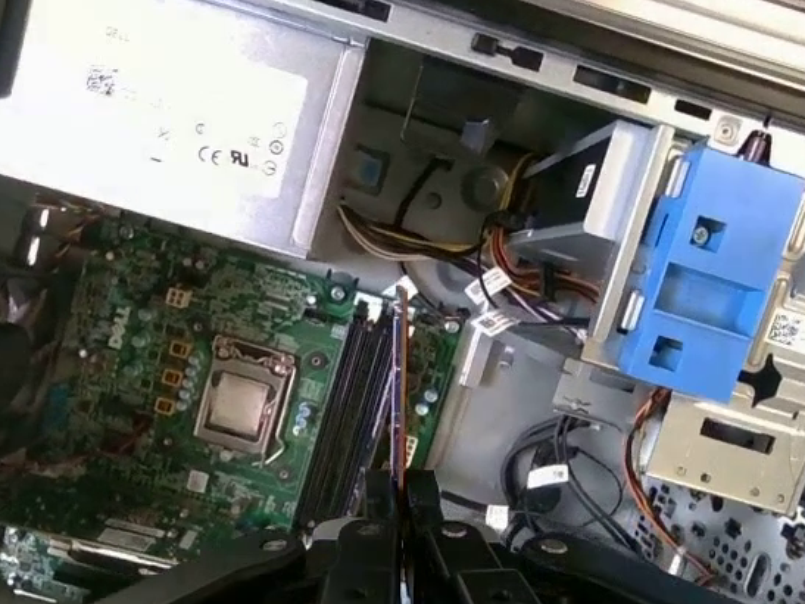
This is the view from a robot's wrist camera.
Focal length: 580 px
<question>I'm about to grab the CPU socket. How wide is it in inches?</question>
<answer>1.9 inches</answer>
